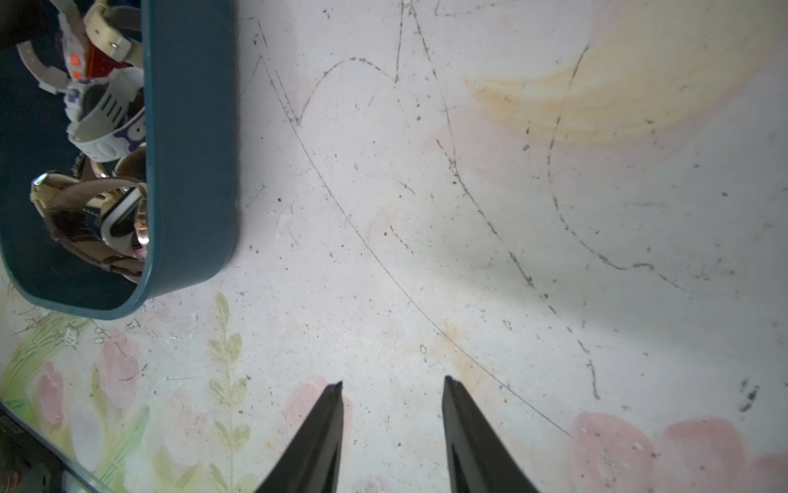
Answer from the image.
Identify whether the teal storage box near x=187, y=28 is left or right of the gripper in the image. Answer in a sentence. The teal storage box near x=187, y=28 lies to the gripper's left.
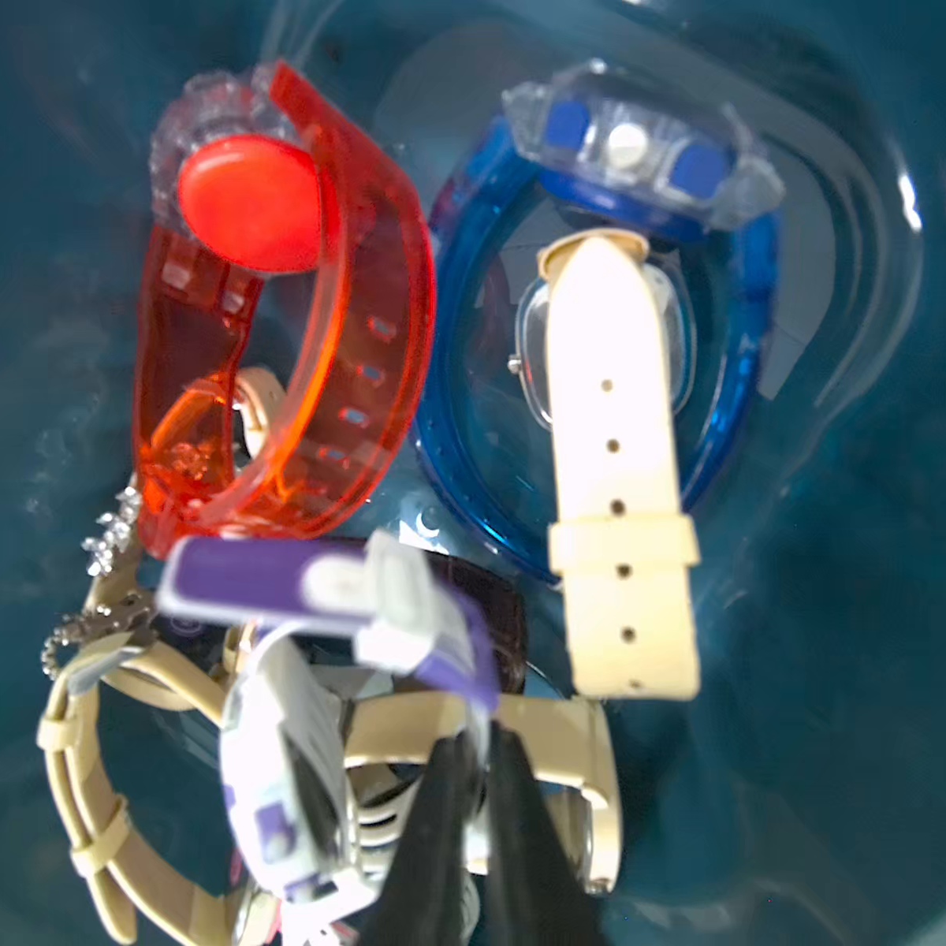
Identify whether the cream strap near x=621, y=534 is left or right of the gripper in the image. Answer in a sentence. The cream strap near x=621, y=534 lies to the gripper's right.
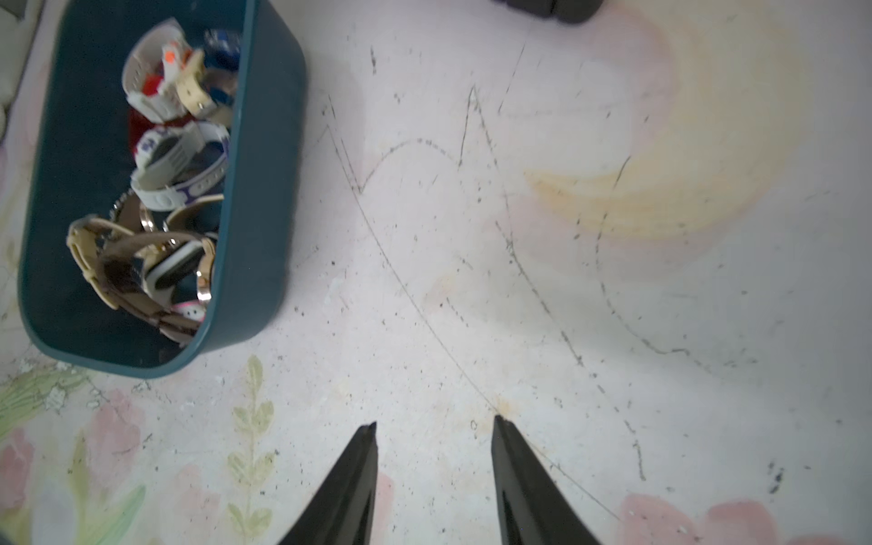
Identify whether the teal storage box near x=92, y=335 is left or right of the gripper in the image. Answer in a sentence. The teal storage box near x=92, y=335 lies to the gripper's left.
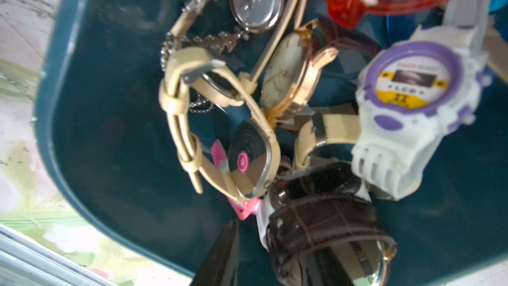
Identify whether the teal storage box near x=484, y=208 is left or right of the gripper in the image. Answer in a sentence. The teal storage box near x=484, y=208 lies to the gripper's right.
